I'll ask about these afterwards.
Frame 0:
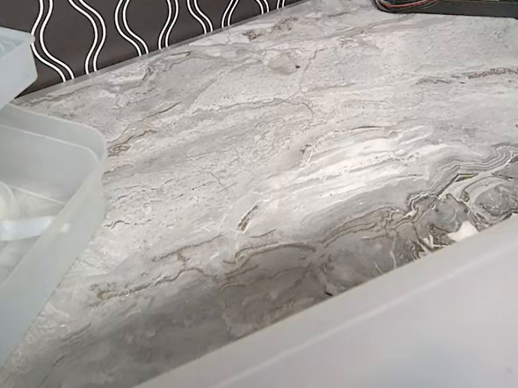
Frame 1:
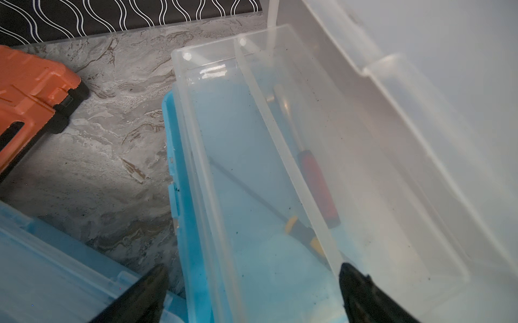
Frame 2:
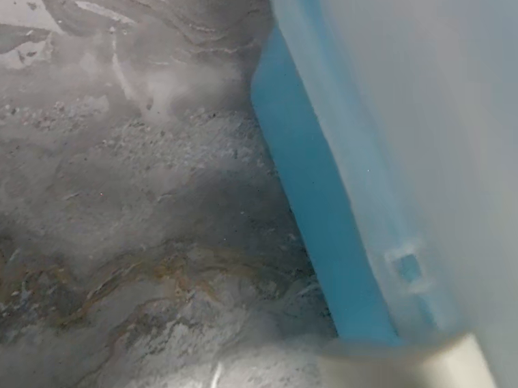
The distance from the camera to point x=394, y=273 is 114mm.
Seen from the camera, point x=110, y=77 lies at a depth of 179mm.
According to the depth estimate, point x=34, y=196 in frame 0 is 316mm from the camera.
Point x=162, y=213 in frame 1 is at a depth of 237mm.
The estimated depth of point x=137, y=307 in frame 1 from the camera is 70mm.
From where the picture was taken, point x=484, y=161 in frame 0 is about 330mm away.
